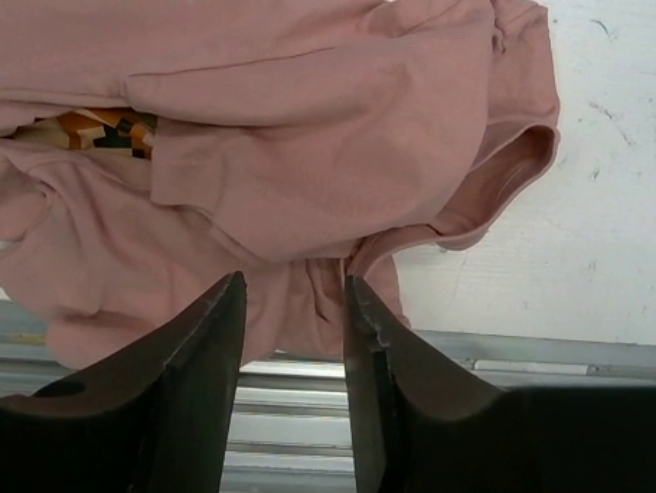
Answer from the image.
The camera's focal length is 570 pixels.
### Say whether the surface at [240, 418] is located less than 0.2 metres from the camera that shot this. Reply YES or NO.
NO

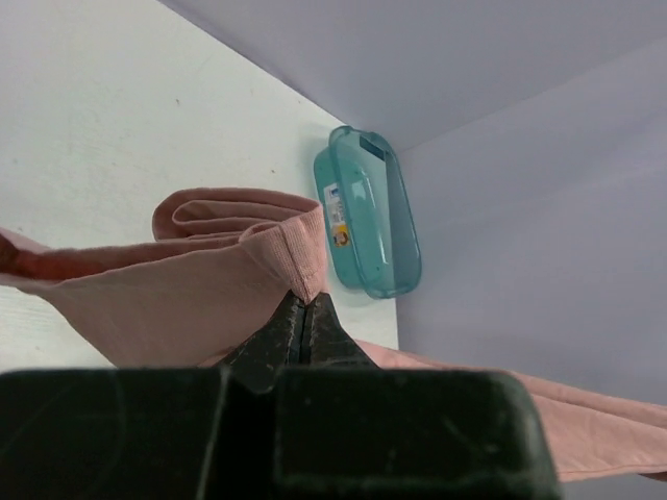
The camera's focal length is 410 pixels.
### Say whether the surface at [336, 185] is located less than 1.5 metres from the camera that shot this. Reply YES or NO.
YES

